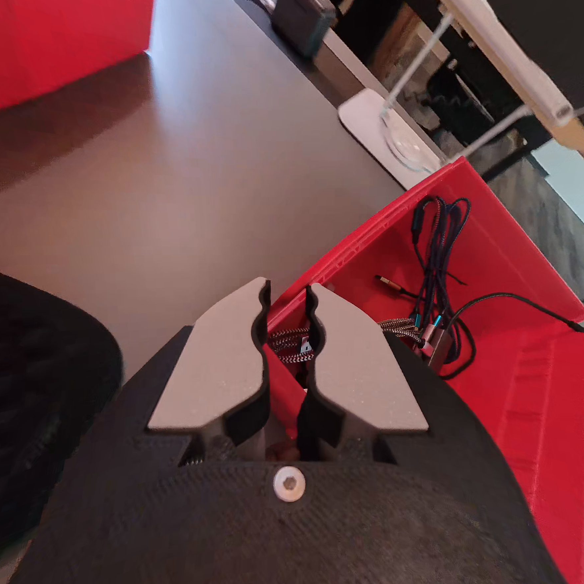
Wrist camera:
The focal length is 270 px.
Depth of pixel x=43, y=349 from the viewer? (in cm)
13.5
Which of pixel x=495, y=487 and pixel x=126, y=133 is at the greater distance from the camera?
pixel x=126, y=133
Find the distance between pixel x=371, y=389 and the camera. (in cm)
7.3
